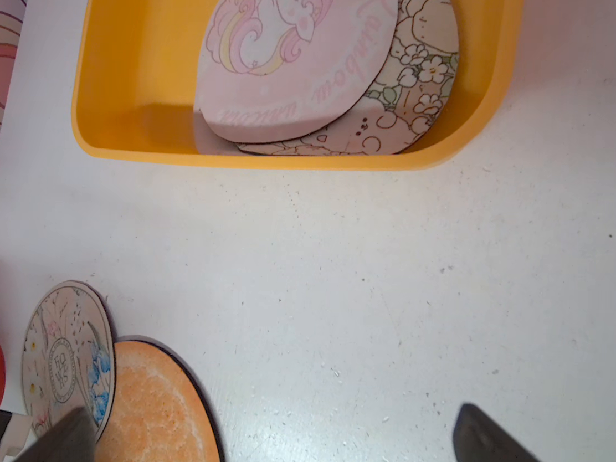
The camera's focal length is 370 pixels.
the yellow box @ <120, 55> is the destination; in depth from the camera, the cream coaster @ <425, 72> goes farther
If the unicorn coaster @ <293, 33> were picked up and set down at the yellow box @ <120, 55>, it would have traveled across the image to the left.
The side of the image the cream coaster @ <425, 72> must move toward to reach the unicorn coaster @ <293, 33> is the left.
